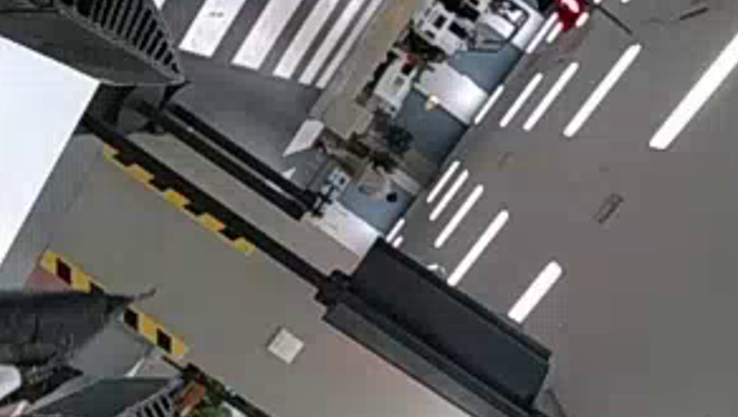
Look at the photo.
(1) Report the depth value at the spot at [170, 180].
1: 0.43 m 2: 0.22 m 3: 1.63 m 4: 0.83 m
Solution: 3: 1.63 m
(2) As seen in the photo, which lies farther from the camera: the spot at [430, 59] or the spot at [352, 395]?
1: the spot at [430, 59] 2: the spot at [352, 395]
Solution: 1: the spot at [430, 59]
(3) For this image, is the spot at [607, 408] less than 6 m away from the camera?
1: No 2: Yes
Solution: 2: Yes
